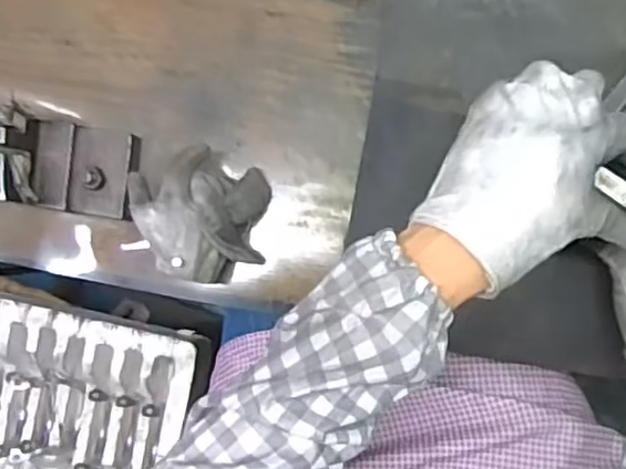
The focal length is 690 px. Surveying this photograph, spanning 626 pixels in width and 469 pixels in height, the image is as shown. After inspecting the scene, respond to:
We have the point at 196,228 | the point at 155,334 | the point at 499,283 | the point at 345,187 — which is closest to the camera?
the point at 499,283

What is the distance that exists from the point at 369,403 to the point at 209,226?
0.587ft

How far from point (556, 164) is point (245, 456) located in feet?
0.684

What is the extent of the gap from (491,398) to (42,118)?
0.396 meters

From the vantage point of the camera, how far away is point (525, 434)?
0.534 meters

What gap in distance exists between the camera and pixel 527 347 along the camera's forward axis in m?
0.506

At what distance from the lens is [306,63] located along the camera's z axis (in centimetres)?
53.2

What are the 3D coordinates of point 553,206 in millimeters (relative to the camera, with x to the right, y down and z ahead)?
(117, -11, 346)

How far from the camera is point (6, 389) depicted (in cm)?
79.9

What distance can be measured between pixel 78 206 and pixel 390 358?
0.945 ft

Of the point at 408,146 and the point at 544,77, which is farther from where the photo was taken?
the point at 408,146

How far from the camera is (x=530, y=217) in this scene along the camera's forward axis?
1.124ft

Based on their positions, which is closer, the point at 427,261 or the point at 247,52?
the point at 427,261

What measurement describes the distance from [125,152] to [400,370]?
296 mm

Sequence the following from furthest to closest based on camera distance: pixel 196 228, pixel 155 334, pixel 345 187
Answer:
pixel 155 334 → pixel 345 187 → pixel 196 228

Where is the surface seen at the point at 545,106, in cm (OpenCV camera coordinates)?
(11.6, -6.0, 36.2)

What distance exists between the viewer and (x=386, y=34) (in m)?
0.524

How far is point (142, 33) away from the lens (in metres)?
0.547

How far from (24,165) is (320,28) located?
0.231m

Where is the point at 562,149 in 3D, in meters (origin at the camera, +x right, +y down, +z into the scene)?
(0.118, -0.037, 0.341)

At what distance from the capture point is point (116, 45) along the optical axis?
54.7cm

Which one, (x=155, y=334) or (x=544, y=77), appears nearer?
(x=544, y=77)

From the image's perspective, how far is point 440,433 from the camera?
545mm
